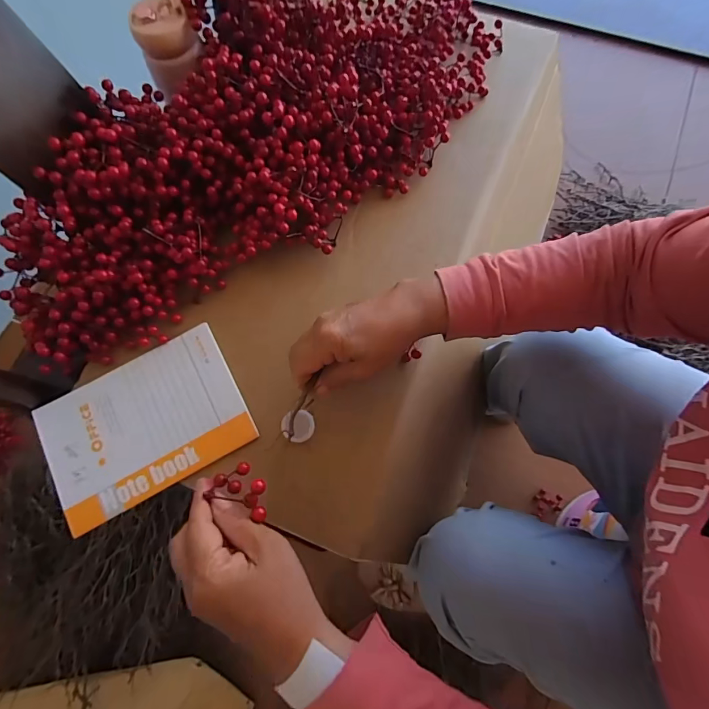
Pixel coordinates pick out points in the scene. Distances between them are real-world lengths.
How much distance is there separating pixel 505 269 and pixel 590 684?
1.189 ft

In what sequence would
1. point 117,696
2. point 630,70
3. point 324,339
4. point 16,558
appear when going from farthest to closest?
point 630,70 > point 16,558 > point 117,696 > point 324,339

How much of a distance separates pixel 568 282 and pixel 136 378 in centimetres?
42.6

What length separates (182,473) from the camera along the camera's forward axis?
15.64 inches

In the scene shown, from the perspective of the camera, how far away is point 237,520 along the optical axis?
0.943 feet

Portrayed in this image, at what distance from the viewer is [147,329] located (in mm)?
432

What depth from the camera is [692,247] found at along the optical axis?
271 mm

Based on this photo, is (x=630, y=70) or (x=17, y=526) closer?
(x=17, y=526)

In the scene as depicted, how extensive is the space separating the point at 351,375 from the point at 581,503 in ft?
1.926

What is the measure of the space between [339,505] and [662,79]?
1422 mm

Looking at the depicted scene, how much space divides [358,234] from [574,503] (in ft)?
1.985

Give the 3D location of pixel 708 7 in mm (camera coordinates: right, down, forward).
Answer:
(1121, -1100, 1273)

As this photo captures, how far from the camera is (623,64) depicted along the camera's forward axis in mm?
1105

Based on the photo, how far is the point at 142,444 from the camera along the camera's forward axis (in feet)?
1.350

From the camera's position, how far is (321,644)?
0.820 ft

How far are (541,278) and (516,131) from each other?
0.327m

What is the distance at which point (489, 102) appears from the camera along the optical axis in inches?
20.93

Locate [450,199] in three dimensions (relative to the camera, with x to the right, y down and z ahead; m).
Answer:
(0.117, -0.188, 0.489)

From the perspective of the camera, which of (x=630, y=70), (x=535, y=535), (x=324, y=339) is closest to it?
(x=324, y=339)

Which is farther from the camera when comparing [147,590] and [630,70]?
[630,70]

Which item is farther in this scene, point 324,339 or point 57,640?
point 57,640

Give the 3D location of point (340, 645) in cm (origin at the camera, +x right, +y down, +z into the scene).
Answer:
(-0.9, 18.5, 25.5)

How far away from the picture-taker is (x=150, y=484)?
0.398 meters
